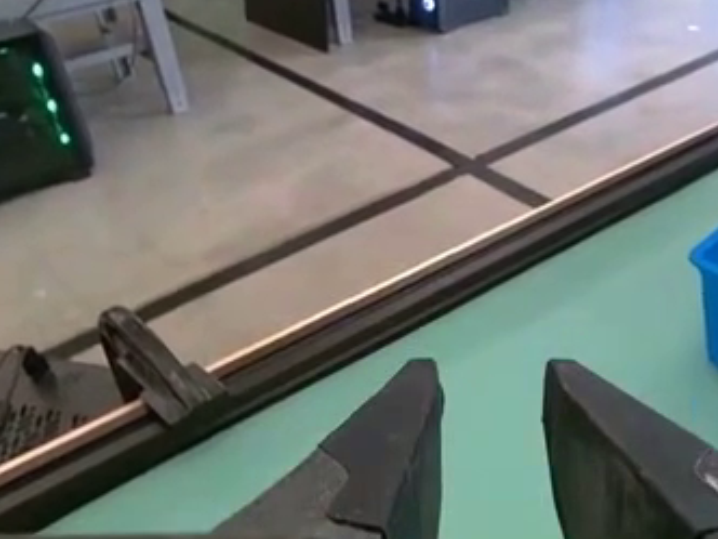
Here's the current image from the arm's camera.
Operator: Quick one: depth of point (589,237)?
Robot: Close to 0.382 meters.
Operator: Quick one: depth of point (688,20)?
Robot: Close to 2.978 meters.
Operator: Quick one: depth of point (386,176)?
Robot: Close to 2.144 meters.
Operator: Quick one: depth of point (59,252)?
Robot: Close to 2.036 meters.
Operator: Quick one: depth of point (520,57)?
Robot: Close to 2.828 meters.
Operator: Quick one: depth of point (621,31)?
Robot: Close to 2.965 meters.
